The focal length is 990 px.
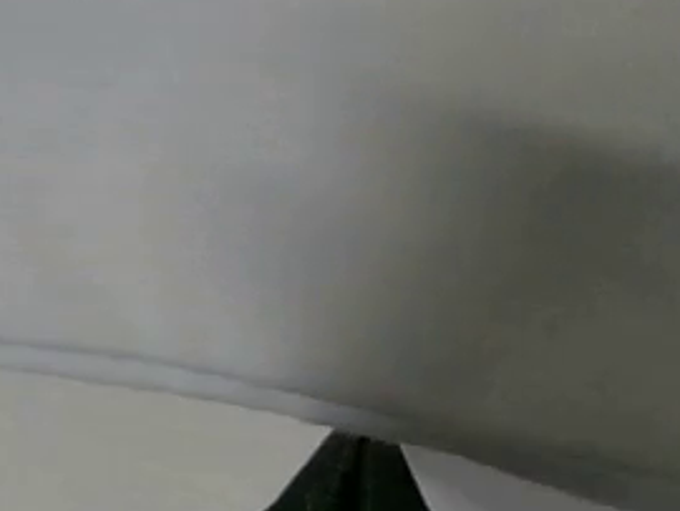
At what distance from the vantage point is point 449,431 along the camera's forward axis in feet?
0.475

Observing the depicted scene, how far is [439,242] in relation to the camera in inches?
4.88

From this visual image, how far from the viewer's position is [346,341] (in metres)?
0.139

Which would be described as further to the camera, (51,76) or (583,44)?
(51,76)

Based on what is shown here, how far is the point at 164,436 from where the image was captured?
0.549ft

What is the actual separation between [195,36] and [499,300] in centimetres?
5.0

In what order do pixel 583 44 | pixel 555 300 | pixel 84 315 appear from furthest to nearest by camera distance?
pixel 84 315 → pixel 555 300 → pixel 583 44

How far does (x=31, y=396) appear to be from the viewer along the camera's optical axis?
0.171m

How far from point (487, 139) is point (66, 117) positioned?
0.057m

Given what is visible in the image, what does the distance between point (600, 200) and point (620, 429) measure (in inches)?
1.54

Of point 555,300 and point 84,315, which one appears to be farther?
point 84,315

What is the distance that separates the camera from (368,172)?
12.1 cm

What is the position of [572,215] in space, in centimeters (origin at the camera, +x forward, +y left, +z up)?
(11.6, -2.8, 0.5)

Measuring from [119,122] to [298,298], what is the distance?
1.31 inches

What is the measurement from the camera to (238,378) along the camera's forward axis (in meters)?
0.154

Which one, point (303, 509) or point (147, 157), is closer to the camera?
point (303, 509)

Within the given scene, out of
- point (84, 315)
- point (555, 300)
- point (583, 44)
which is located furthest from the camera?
point (84, 315)

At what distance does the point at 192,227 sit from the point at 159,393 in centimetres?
3.6

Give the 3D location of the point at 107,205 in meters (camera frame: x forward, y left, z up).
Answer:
(0.141, 0.032, 0.007)

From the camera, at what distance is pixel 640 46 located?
3.96 inches

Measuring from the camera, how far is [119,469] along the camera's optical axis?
0.577 ft

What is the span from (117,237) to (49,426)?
48mm

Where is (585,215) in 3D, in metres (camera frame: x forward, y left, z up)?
(0.115, -0.029, 0.005)
